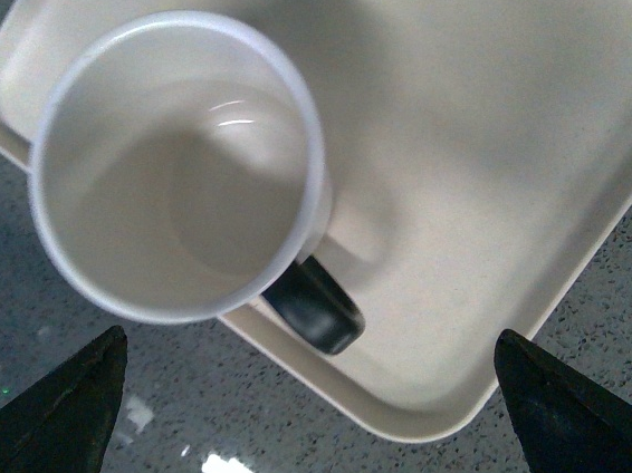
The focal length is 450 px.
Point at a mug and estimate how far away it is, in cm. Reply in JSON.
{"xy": [181, 191], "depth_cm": 21.9}
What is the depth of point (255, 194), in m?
0.212
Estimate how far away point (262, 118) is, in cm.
21.4
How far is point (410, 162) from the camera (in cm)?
19.9
